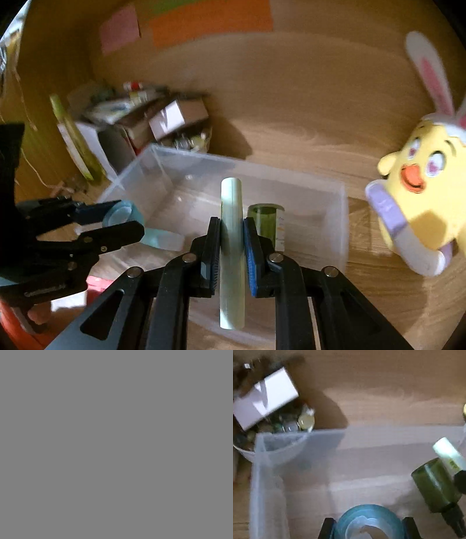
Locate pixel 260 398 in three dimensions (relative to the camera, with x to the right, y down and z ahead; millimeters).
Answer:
(-94, -50, 204)

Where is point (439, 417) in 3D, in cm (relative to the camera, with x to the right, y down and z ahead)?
(17.0, -5.6, 37.3)

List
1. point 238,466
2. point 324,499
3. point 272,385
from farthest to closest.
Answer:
1. point 238,466
2. point 324,499
3. point 272,385

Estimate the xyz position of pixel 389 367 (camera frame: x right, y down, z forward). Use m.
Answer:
(0.057, -0.116, 0.293)

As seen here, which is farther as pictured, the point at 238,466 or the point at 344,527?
the point at 238,466

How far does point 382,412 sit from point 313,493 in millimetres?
181

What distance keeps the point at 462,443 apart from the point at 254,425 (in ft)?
0.876

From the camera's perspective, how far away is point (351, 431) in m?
0.208

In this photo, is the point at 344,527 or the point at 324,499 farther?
the point at 324,499

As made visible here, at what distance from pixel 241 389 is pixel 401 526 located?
177 mm

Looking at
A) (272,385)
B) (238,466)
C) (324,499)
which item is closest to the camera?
(272,385)

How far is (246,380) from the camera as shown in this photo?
0.179 meters

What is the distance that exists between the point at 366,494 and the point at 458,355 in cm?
26.9

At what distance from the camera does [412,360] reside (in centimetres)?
29.1

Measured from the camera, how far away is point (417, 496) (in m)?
0.245

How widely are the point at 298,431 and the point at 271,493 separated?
8.1 centimetres

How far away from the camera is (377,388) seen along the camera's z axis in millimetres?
312

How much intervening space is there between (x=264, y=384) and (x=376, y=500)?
18.0 cm

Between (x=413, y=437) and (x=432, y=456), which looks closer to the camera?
(x=413, y=437)

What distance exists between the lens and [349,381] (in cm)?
29.5

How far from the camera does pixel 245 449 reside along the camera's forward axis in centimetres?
21.3

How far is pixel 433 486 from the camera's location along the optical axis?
0.677 feet

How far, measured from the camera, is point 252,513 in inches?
4.92
